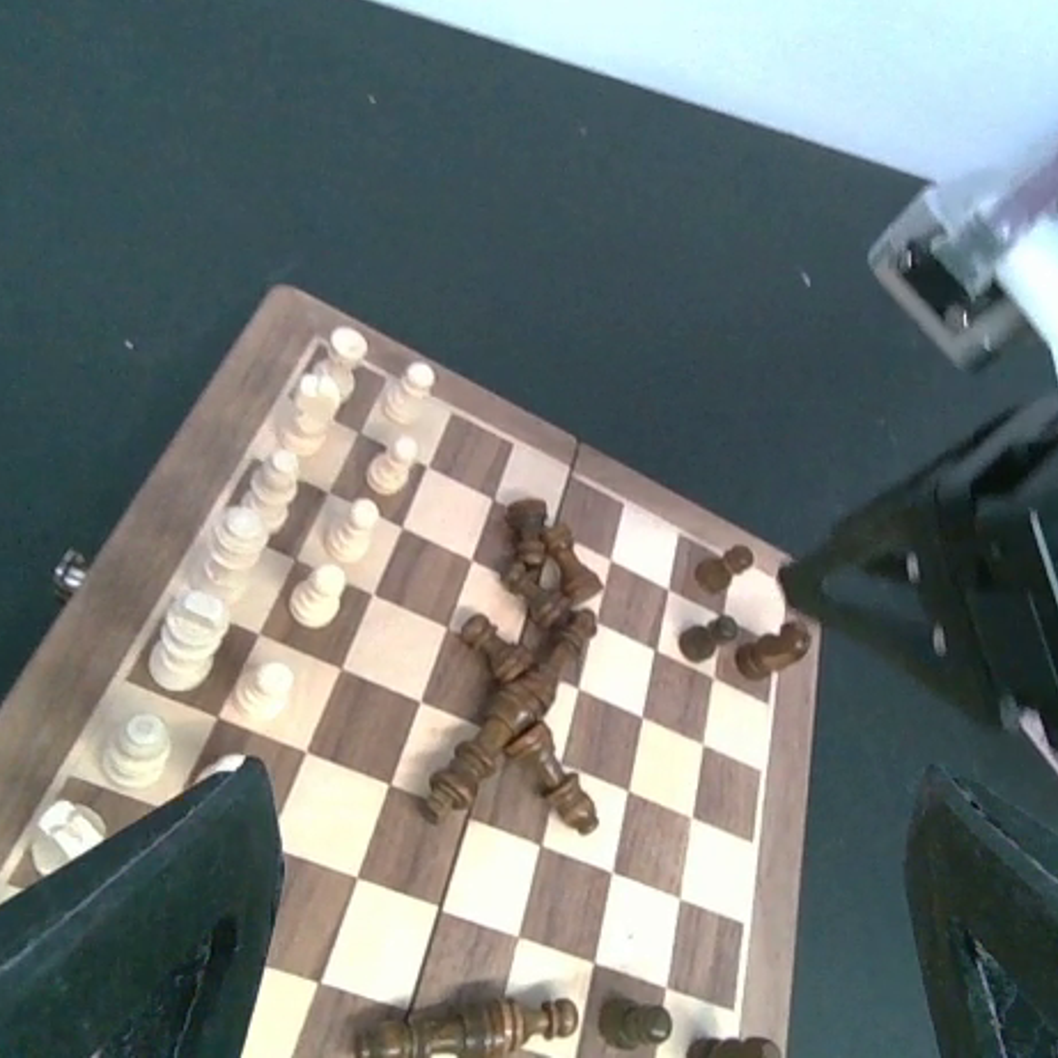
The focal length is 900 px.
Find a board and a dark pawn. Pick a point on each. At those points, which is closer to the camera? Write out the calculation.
Board: at (666, 907), depth ≈ 32.7 cm
Dark pawn: at (629, 1024), depth ≈ 28.6 cm
Compare the depths: 28.6 < 32.7
Answer: dark pawn
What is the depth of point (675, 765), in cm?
35.5
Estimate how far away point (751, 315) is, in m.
0.557
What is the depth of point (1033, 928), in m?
0.070
